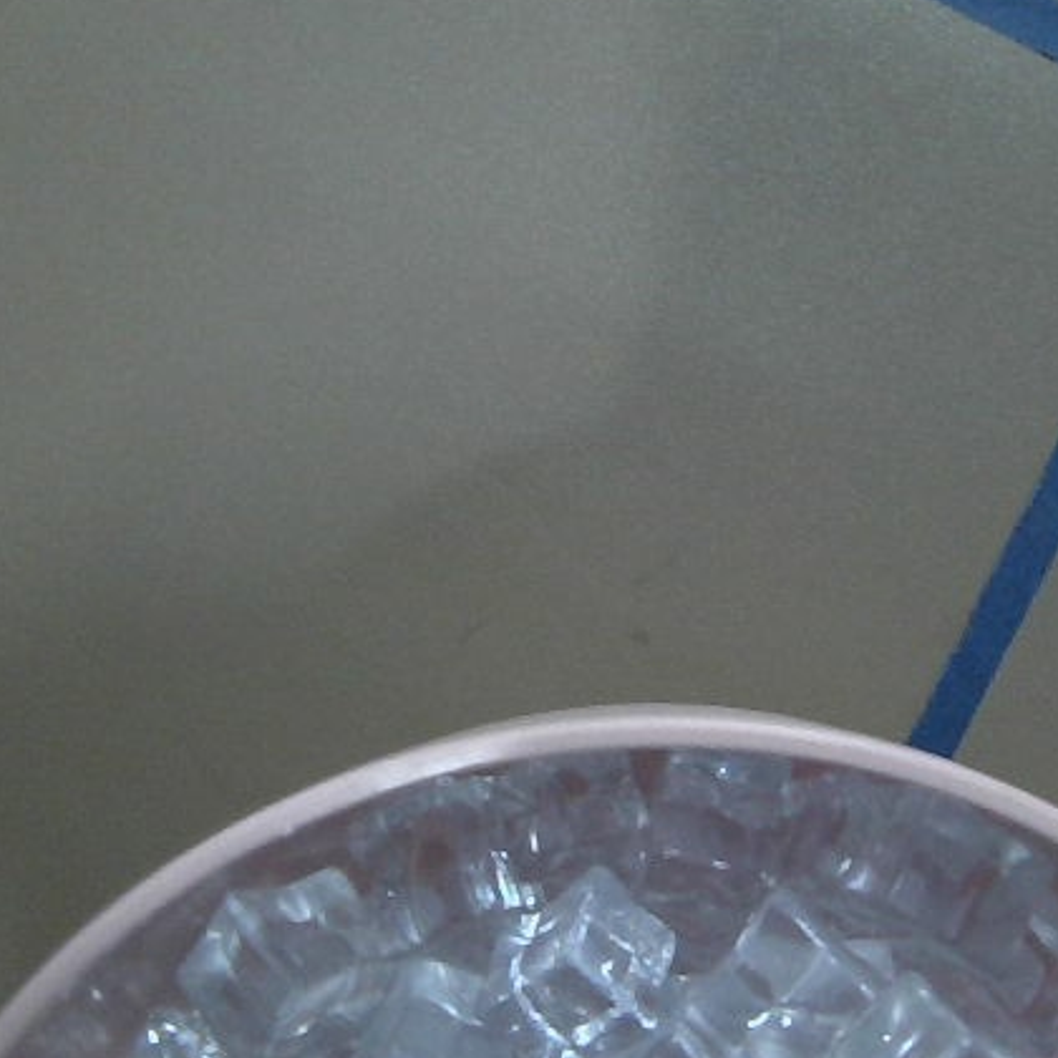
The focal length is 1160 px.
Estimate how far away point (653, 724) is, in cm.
14.0
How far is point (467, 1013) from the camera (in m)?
0.19
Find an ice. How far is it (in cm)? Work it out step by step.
Position in the image: (273, 968)
Edge pixels: (192, 1004), (363, 924)
Span in pixels = √((363 − 192)² + (1004 − 924)²) = 189 px
Real span ≈ 2.9 cm
Distance from the camera = focal length × real span ÷ span in pixels = 1160 × 2.9 ÷ 189 = 17.8 cm
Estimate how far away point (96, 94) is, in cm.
21.7
